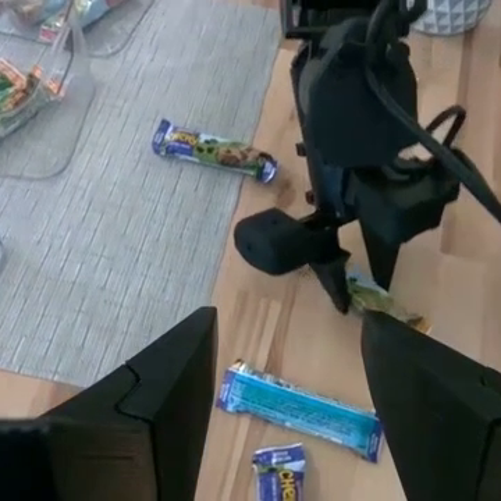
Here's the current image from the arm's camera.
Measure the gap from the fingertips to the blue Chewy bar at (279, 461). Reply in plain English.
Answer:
I'd put it at 0.276 m.
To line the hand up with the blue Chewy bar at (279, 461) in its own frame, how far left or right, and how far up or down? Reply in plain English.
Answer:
Go 0.007 m right and 0.213 m down.
